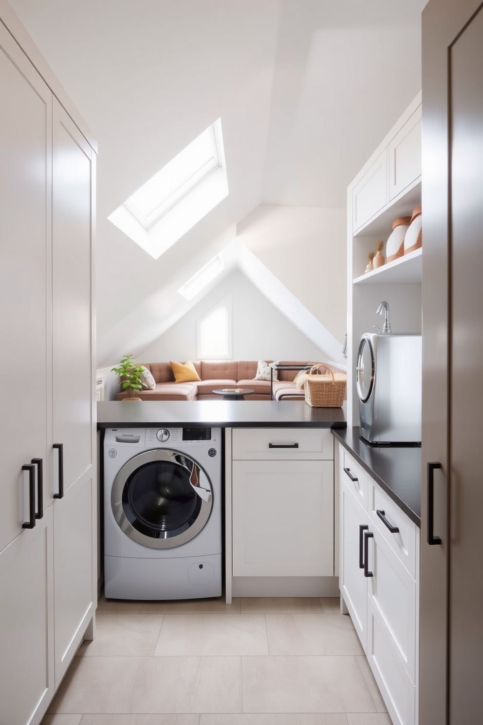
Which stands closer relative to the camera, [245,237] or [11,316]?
[11,316]

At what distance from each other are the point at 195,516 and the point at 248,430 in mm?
479

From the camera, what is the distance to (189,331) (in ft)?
27.4

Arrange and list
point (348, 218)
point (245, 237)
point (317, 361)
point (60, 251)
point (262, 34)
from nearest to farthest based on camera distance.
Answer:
point (60, 251) < point (262, 34) < point (348, 218) < point (245, 237) < point (317, 361)

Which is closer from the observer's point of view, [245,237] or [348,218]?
[348,218]

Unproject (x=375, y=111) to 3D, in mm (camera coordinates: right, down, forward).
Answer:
(809, -1519, 2746)

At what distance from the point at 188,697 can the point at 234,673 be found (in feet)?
0.67

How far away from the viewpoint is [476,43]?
72 centimetres

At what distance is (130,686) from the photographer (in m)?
1.63

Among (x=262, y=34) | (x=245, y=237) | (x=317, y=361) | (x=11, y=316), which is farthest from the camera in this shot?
(x=317, y=361)

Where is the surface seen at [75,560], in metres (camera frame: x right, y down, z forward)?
(-0.59, 0.70, 1.60)

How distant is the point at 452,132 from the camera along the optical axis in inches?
32.4

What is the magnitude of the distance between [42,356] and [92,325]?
54cm

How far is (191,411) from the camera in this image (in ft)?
8.19

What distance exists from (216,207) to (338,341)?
6.86ft

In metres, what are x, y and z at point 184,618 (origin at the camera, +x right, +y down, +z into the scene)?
(-0.26, 1.17, 2.09)

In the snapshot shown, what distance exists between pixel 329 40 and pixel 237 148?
1.36 meters

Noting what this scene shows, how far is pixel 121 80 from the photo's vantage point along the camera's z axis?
1799mm

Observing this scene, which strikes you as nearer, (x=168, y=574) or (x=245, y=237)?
(x=168, y=574)

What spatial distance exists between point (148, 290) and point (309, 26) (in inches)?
115

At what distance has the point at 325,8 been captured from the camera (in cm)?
185

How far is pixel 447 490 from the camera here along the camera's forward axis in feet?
2.80

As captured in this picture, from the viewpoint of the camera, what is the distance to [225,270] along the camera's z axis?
769 cm
